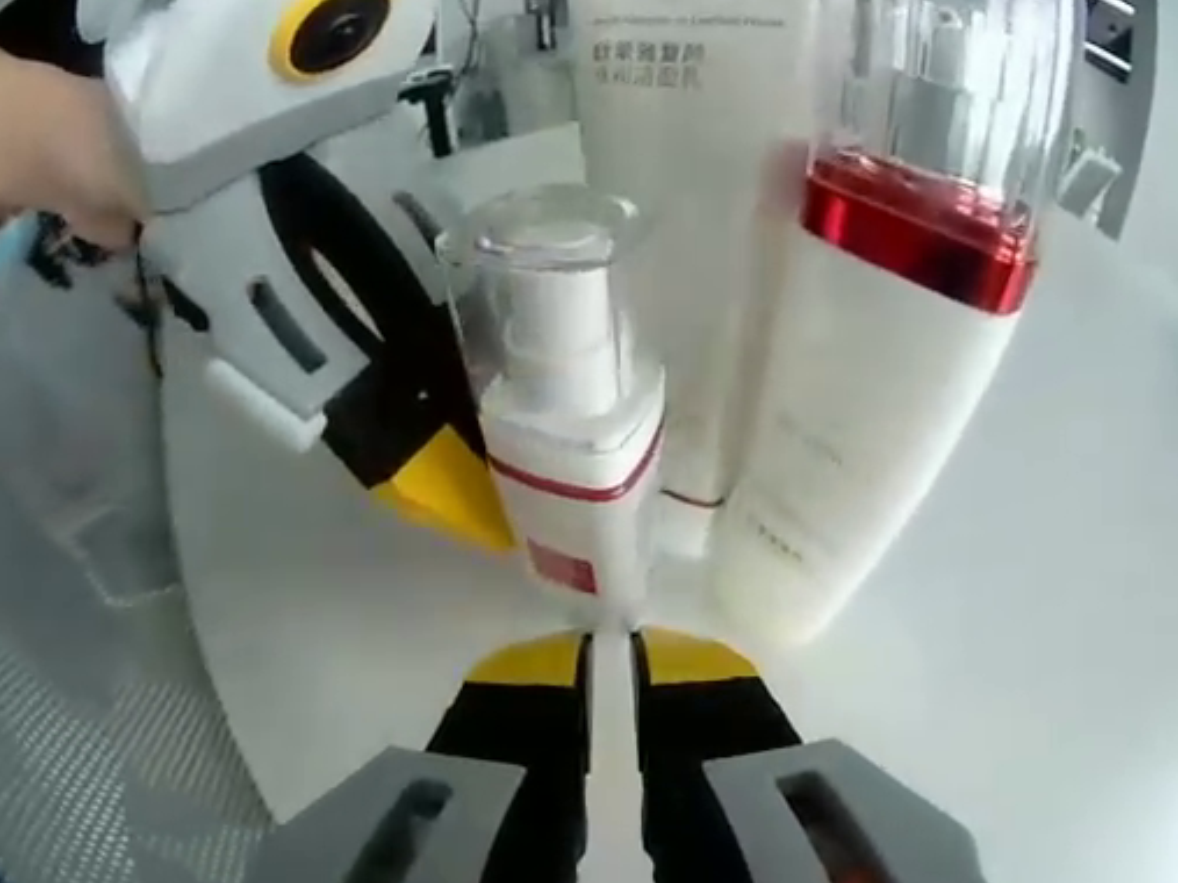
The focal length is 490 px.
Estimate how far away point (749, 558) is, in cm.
11.7
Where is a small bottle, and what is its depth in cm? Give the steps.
Location: (570, 403)
Edge pixels: (482, 428), (663, 385)
Size in pixels = √((663 - 482)² + (428 - 385)²) = 186 px
True size ≈ 3.3 cm
Distance = focal length · true size / size in pixels = 490 · 3.3 / 186 = 8.7 cm
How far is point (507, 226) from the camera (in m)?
0.074
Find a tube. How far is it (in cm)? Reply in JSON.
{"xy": [691, 42], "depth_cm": 6.6}
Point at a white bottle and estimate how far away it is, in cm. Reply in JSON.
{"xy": [928, 275], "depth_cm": 5.3}
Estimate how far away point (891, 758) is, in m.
0.101
